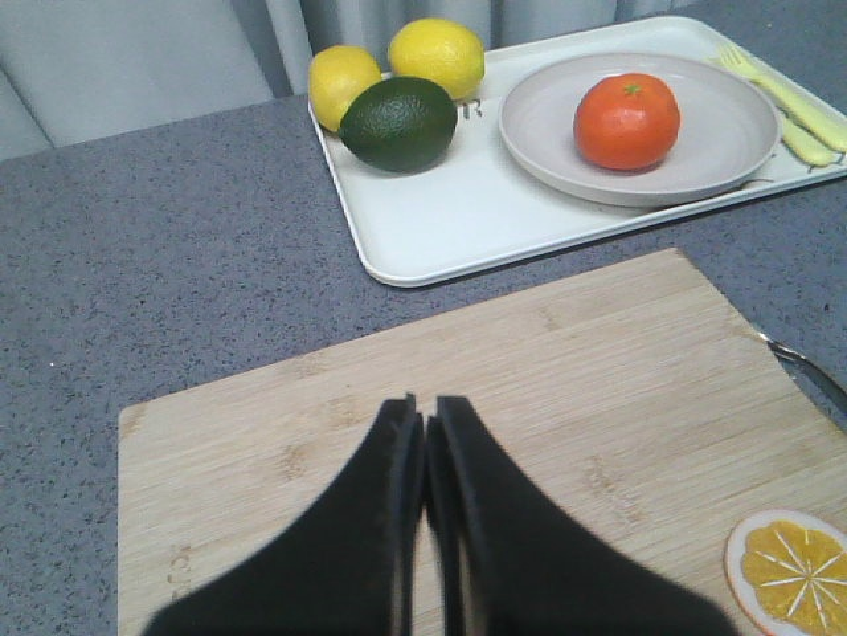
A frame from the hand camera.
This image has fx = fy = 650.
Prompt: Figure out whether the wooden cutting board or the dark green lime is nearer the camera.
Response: wooden cutting board

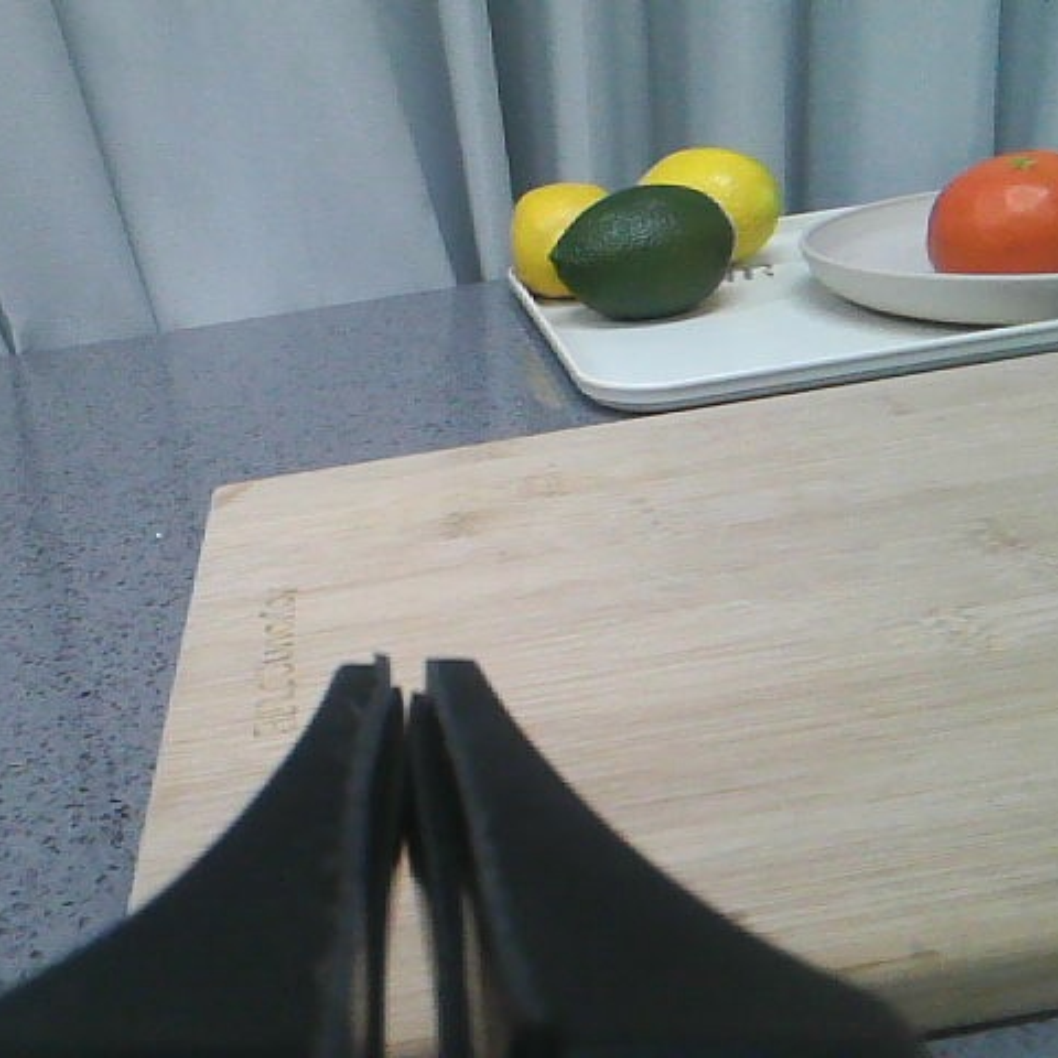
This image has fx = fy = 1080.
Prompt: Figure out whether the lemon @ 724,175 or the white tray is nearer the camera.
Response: white tray

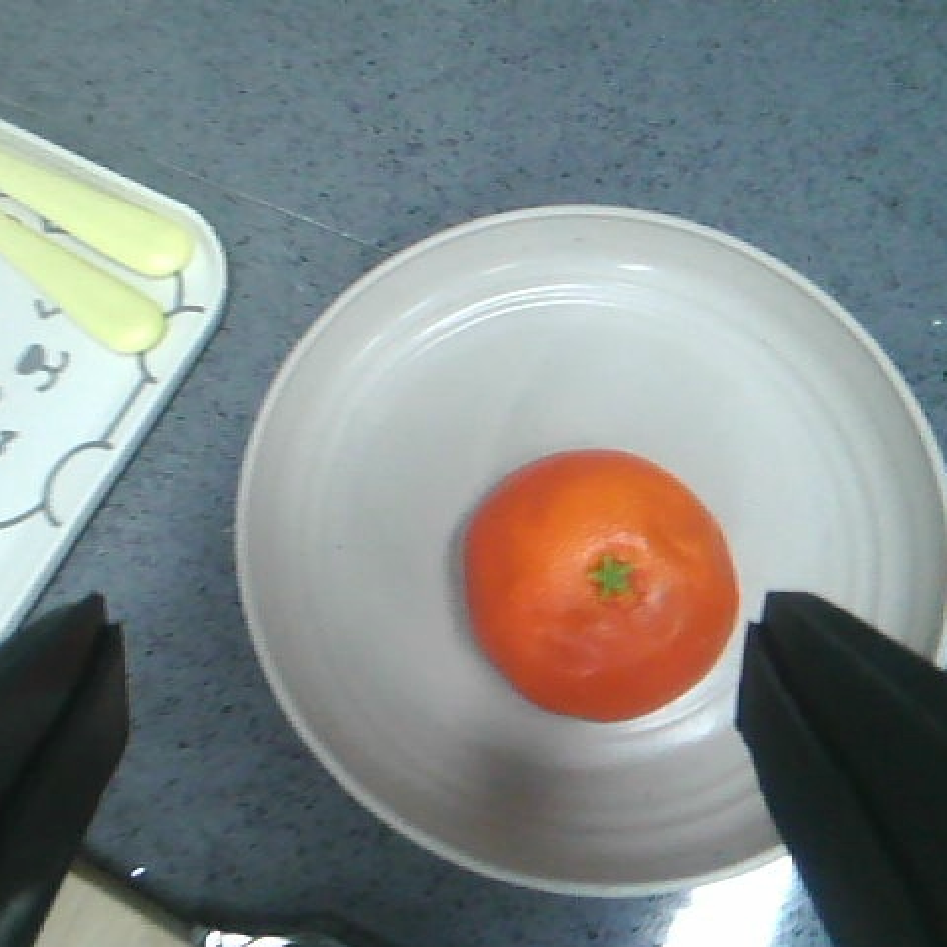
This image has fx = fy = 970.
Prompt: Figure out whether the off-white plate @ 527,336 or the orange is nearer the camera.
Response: orange

